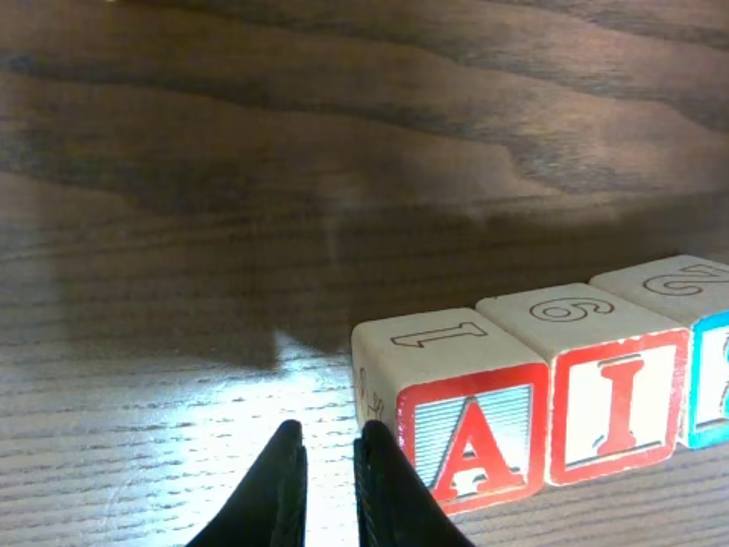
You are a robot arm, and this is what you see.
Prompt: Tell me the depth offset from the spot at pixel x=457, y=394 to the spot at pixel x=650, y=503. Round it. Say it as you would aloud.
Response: seven centimetres

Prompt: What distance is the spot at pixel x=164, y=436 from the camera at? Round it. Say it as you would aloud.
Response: eleven centimetres

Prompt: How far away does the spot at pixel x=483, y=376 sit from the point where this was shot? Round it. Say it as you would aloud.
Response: nine centimetres

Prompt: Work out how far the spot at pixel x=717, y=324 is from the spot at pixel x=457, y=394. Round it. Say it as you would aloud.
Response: five centimetres

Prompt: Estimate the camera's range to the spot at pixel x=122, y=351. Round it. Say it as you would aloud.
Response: ten centimetres

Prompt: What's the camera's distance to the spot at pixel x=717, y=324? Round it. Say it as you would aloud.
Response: ten centimetres

